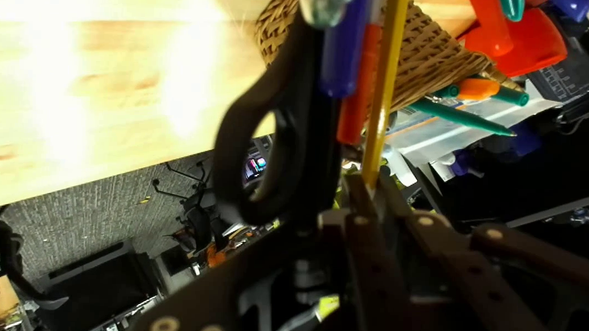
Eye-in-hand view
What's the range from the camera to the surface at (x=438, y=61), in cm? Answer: Maybe 24.3 centimetres.
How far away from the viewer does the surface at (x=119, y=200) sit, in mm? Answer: It's roughly 3843 millimetres from the lens.
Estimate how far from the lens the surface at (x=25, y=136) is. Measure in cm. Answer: 29.6 centimetres, roughly.
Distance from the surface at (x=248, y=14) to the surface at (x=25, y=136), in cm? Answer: approx 18.5 centimetres
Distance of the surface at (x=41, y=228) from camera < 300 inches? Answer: yes
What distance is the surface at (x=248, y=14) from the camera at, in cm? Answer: Looks like 29.2 centimetres.
